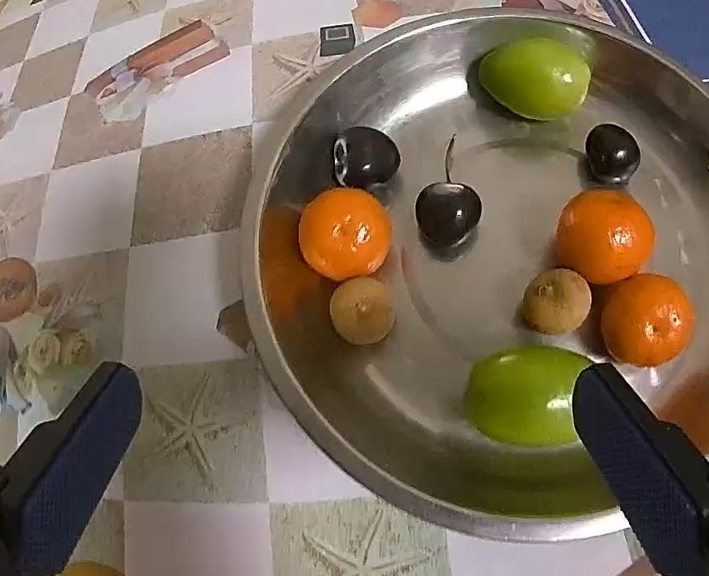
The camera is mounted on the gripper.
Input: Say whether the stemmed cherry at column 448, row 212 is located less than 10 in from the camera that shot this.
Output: yep
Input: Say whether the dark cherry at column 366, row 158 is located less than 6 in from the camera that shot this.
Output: nope
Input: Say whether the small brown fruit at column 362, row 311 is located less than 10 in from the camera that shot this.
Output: yep
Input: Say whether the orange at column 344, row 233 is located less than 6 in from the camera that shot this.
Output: nope
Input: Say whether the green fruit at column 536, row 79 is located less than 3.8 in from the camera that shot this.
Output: nope
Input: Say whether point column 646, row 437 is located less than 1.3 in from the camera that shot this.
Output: nope
